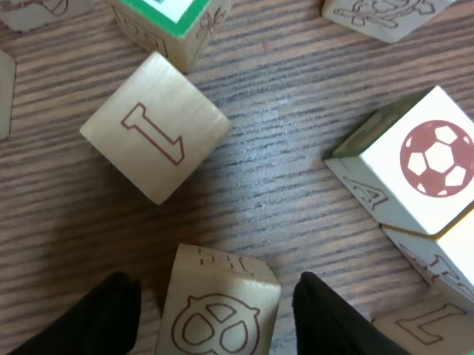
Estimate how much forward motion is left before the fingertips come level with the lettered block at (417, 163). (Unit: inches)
Roughly 0.4 in ahead of the tips.

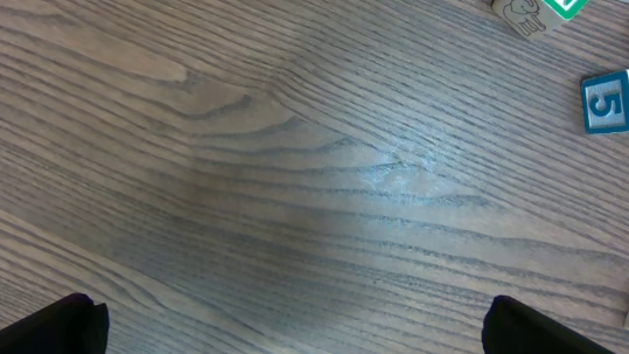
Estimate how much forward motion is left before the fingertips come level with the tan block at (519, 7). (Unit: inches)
Roughly 5.6 in ahead of the tips.

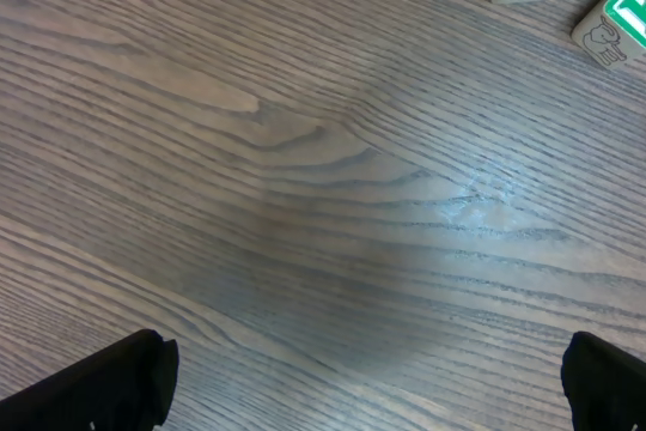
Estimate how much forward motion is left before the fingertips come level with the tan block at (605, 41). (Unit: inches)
Roughly 5.5 in ahead of the tips.

